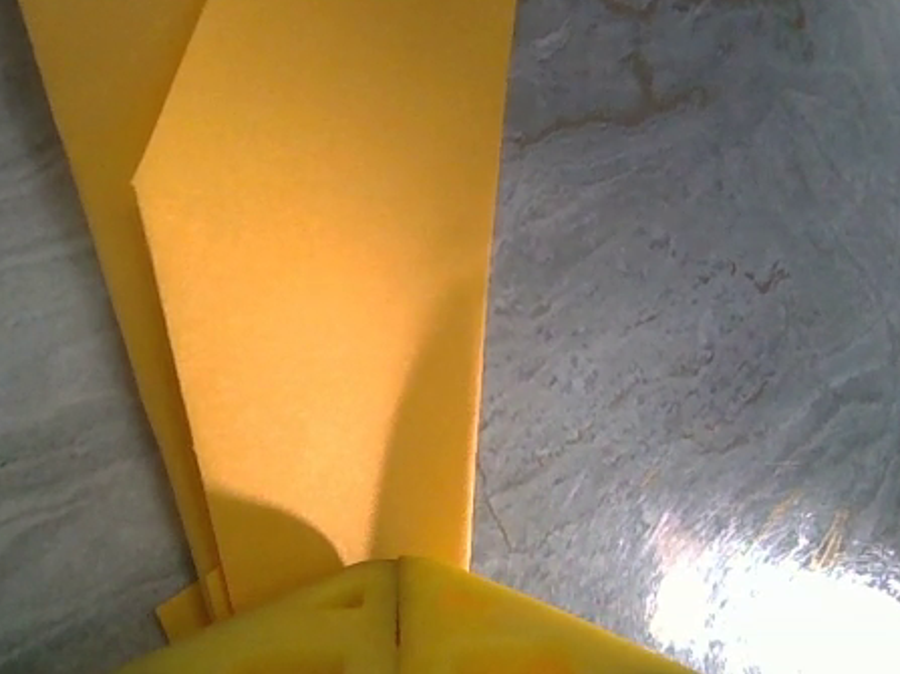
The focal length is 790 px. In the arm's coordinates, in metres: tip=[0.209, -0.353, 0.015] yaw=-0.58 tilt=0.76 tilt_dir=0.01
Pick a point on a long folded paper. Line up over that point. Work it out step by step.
Long folded paper: at (333, 228)
Spot straight below the gripper: (376, 597)
Gap right in the picture ≈ -0.010 m
Gap up in the picture ≈ 0.044 m
Picture right, in the arm's axes = (cos(yaw), sin(yaw)) = (cos(-0.58), sin(-0.58)) = (0.836, -0.548)
Picture up, in the arm's axes = (-sin(yaw), cos(yaw)) = (0.548, 0.836)
Move = gap right × picture right + gap up × picture up = -0.010 × (0.836, -0.548) + 0.044 × (0.548, 0.836) = (0.016, 0.042) m
New position = tip + move = (0.209, -0.353) + (0.016, 0.042) = (0.225, -0.311) m
Distance to move = √(0.016² + 0.042²) = 0.045 m
Lined up before moving (within 0.02 m)? 0.045 ≥ 0.02, so no
